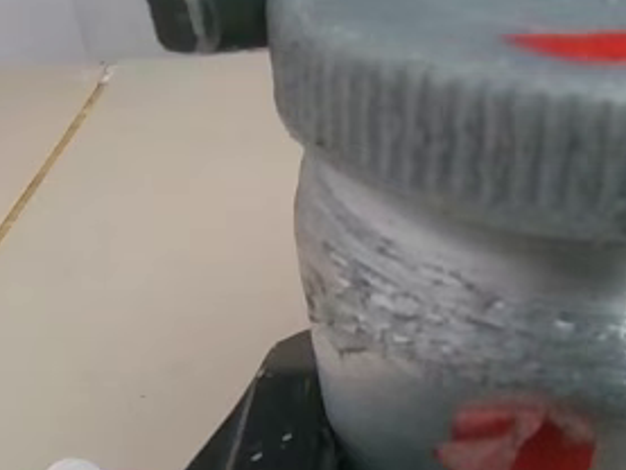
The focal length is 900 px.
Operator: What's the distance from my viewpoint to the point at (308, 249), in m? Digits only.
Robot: 0.066
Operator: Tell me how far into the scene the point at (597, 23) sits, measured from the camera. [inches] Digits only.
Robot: 2.2
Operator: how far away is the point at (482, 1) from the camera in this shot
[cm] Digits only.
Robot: 5.9
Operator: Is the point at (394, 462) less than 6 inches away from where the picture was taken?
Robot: yes
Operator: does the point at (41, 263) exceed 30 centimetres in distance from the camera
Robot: yes
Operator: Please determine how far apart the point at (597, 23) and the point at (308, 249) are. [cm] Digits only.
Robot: 2.6
